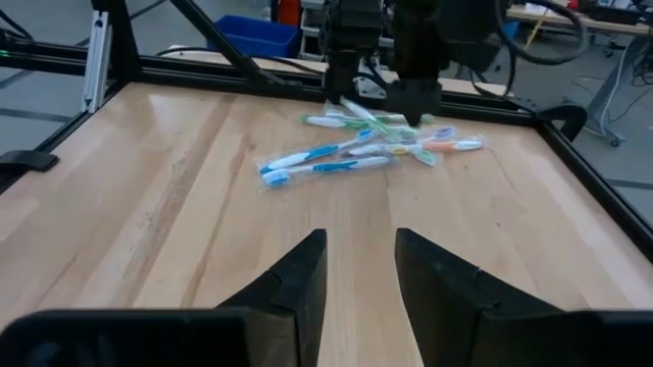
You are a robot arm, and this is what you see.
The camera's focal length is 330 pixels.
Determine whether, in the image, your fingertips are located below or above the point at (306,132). below
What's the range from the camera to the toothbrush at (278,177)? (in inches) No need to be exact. 16
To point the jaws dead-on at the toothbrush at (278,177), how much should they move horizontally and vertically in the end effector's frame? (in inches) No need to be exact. left: 3, down: 3
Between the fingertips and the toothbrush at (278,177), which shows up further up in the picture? the toothbrush at (278,177)
